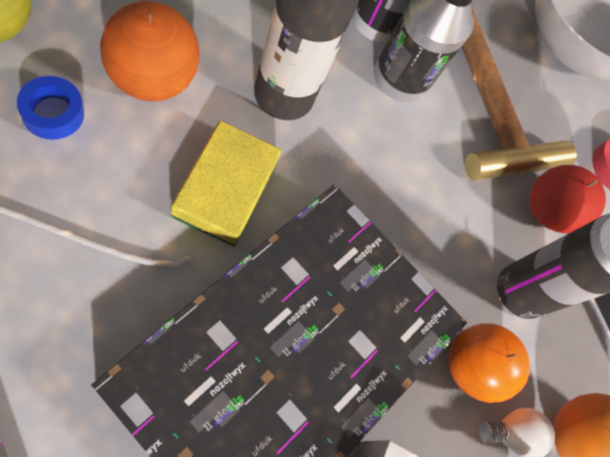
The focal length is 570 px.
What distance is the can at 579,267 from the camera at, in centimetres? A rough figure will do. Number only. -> 43
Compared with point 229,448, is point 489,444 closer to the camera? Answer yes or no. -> no
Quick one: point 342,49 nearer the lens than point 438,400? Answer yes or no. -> no
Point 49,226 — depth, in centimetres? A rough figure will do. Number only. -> 45
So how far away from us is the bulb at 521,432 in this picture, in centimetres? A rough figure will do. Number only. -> 46
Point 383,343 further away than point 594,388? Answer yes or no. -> no
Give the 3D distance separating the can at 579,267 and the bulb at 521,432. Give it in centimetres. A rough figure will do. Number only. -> 14
